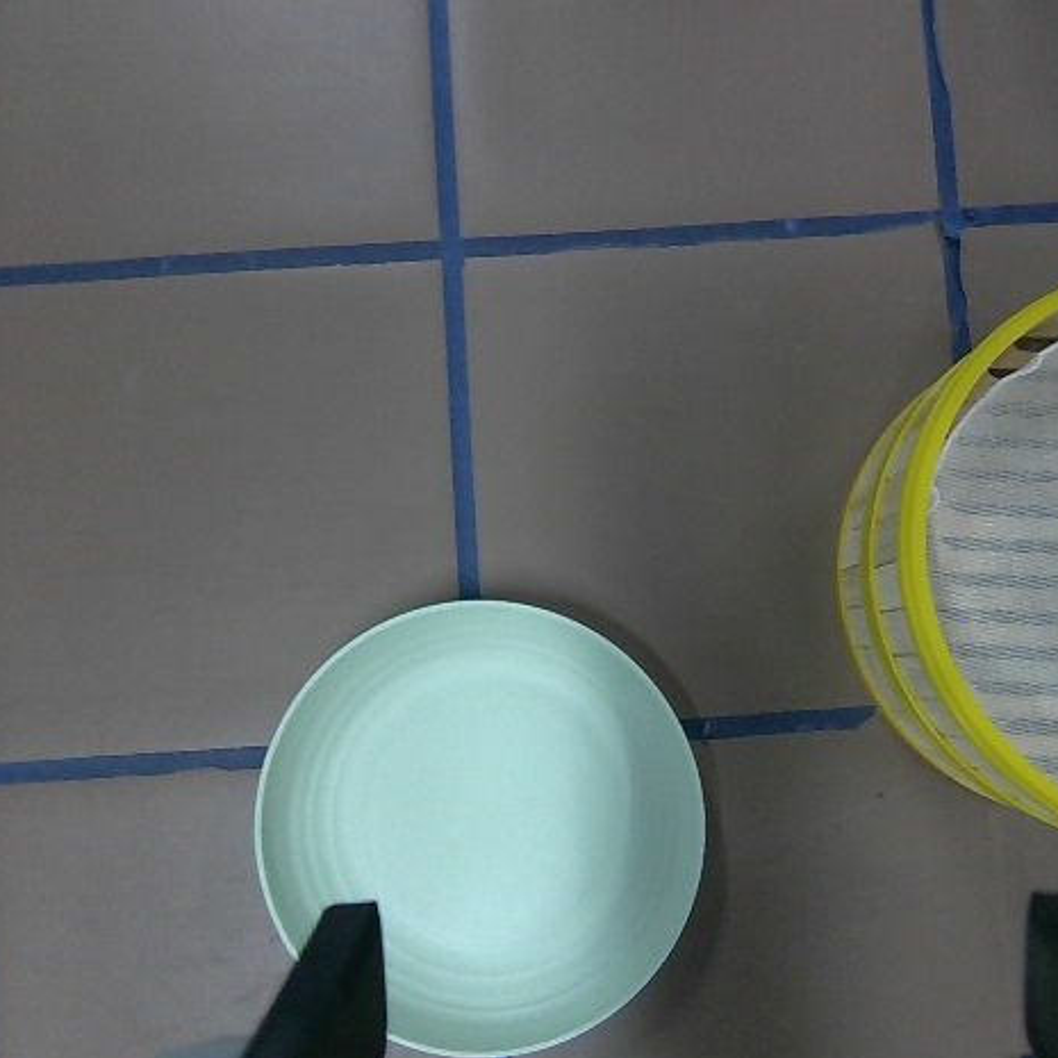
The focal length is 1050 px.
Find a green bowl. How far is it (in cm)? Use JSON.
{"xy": [481, 772], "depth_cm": 49.3}
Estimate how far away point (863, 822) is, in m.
0.495
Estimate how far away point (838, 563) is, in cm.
50.0
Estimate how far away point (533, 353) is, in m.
0.516
